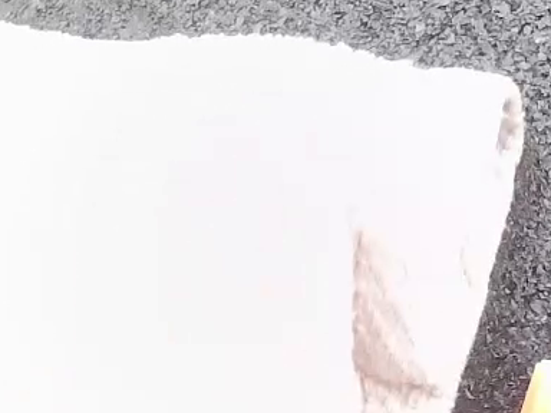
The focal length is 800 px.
> The spot at pixel (304, 20) closer than the spot at pixel (482, 317)? (Y/N)
N
> Report the depth value at the spot at pixel (38, 36). (in meters) Number only.
0.176
> What's the camera's distance to the spot at pixel (478, 287) in meters? Number only.
0.111
> Quick one: depth of the spot at pixel (379, 201) in meters? Number only.
0.117
> What's the camera's distance to the spot at pixel (507, 293) in meters? Number only.
0.117
> Less than 0.08 meters from the camera: is that where the spot at pixel (545, 72) is? (Y/N)
N
